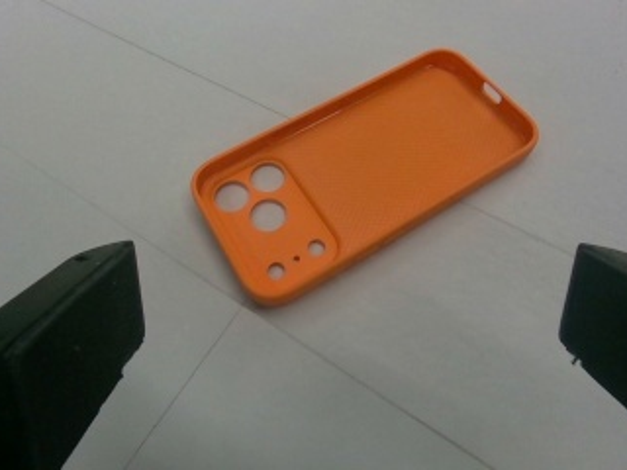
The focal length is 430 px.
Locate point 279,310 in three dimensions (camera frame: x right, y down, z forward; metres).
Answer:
(-0.015, 0.032, 0.181)

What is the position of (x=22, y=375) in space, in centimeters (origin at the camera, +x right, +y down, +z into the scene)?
(-3.9, 1.9, 5.7)

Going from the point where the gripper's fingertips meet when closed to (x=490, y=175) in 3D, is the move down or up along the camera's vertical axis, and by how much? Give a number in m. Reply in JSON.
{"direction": "up", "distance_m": 0.034}

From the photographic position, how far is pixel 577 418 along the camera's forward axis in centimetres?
15.6

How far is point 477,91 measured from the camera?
221 mm

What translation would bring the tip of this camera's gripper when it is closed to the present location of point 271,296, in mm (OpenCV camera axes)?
(-25, 18, 59)

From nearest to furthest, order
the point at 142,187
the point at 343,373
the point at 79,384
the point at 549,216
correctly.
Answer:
the point at 79,384 → the point at 343,373 → the point at 549,216 → the point at 142,187

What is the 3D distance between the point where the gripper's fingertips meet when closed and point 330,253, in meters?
0.077

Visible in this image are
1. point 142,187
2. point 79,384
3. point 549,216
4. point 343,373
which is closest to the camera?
point 79,384

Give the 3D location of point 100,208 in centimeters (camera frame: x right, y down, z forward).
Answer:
(-10.4, -1.3, 20.8)

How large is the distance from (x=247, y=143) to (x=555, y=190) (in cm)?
14.5

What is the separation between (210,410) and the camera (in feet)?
0.546

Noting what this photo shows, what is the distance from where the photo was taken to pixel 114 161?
0.219 meters

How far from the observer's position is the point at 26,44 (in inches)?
10.26

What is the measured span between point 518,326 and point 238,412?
0.116m

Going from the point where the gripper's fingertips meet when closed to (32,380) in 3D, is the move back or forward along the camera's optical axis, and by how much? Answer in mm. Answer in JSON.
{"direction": "back", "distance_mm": 54}

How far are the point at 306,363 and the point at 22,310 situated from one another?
0.121 metres

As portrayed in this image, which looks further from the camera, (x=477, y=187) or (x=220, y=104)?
(x=220, y=104)

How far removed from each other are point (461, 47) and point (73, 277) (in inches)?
9.08

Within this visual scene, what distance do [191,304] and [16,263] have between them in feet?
0.294

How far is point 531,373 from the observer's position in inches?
6.42

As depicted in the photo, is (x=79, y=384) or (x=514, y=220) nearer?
(x=79, y=384)

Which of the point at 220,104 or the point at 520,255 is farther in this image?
the point at 220,104

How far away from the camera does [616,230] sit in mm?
184

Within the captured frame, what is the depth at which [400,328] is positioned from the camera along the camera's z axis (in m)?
0.174

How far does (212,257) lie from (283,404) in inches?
2.79

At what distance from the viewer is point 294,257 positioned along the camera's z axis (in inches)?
7.48
